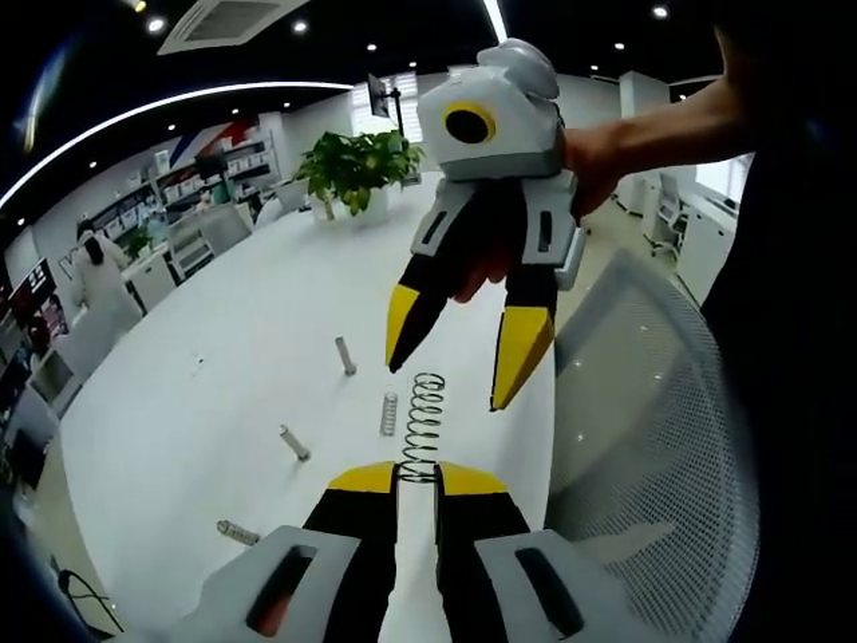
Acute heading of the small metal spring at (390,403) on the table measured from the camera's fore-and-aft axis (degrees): 4
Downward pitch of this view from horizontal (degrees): 37
